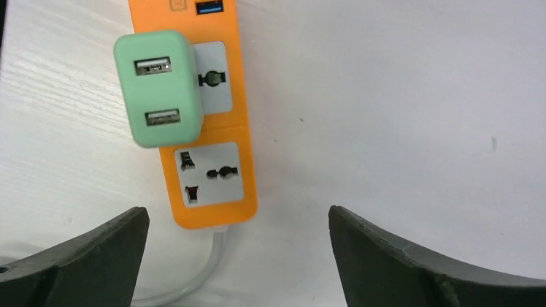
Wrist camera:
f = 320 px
Laying a cloth over one half of the frame, left or right, which half leaves the plug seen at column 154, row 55 covered?
left
If a fog effect that thickens with distance were added to this image, which of the plug or the orange plastic power strip would stay more clearly visible?
the plug
